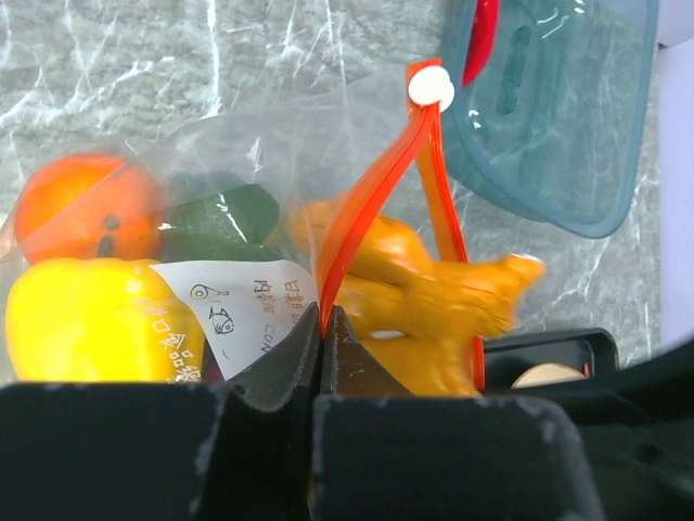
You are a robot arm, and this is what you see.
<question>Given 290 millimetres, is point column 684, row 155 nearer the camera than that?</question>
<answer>no</answer>
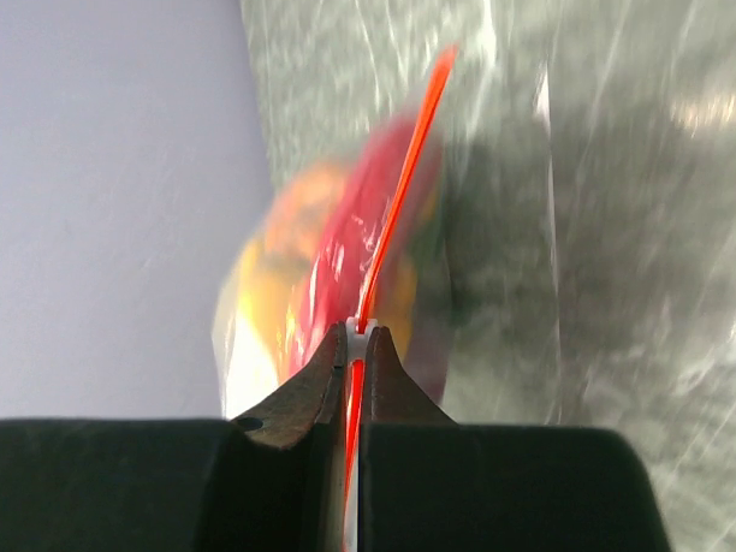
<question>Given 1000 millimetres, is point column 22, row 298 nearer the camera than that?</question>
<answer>yes</answer>
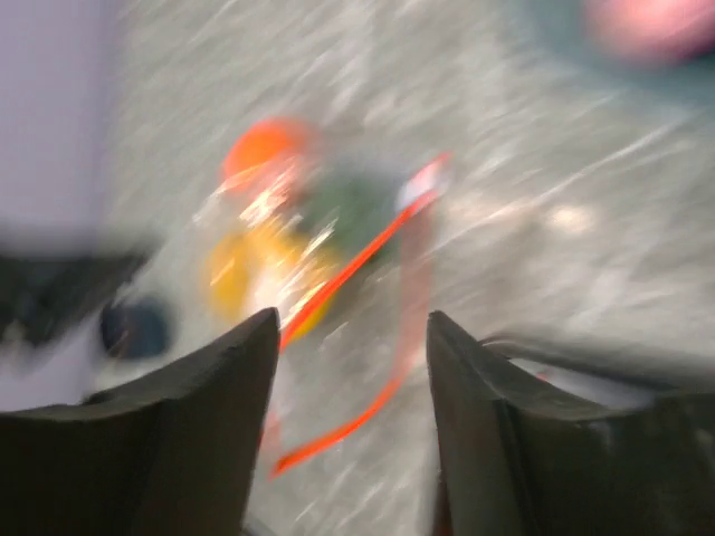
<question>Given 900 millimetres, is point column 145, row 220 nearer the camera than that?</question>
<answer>yes</answer>
